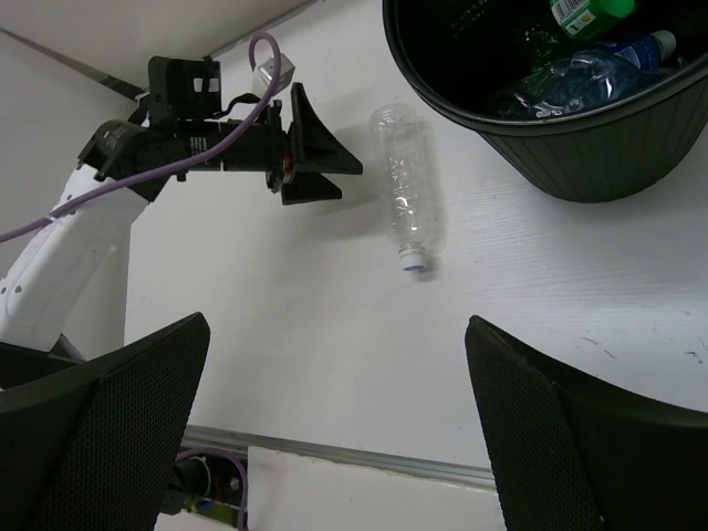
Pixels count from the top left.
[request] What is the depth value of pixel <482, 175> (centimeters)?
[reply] about 53.1cm
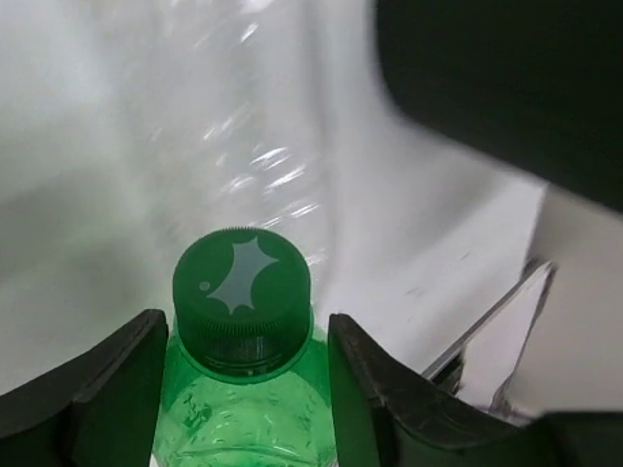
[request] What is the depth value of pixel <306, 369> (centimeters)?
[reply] about 14.5cm
